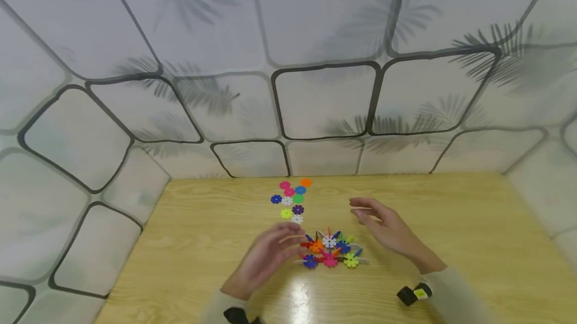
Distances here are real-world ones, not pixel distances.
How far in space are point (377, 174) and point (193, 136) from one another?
0.511 meters

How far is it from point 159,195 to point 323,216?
1.606ft

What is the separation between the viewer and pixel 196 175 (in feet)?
2.443

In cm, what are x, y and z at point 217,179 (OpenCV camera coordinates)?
(-22.6, 6.1, 74.8)

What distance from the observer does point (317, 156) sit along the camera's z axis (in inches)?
24.45

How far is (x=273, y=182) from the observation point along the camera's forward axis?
718 mm

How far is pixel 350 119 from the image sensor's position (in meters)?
0.509

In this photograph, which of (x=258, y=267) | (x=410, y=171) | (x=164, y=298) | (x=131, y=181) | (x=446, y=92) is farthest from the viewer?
(x=410, y=171)

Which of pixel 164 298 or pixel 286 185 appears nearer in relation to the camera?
pixel 164 298

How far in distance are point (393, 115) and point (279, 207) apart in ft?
1.244

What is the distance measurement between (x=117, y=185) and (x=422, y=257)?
2.191 feet

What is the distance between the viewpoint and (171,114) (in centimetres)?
52.7

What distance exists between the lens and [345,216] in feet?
1.976

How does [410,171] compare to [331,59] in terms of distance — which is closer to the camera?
[331,59]

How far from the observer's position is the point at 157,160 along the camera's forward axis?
0.676 m

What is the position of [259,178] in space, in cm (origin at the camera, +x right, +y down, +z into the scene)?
(-9.1, 5.8, 73.6)

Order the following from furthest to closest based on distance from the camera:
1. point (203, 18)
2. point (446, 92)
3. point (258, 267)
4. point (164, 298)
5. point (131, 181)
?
point (131, 181) → point (164, 298) → point (446, 92) → point (258, 267) → point (203, 18)

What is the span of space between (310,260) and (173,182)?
50.1 centimetres

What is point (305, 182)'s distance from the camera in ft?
2.292

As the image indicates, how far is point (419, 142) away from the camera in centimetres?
56.5

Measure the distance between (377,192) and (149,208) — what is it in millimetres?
638

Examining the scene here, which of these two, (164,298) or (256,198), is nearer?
(164,298)

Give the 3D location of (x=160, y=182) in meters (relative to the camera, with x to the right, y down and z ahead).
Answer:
(-0.389, 0.069, 0.714)
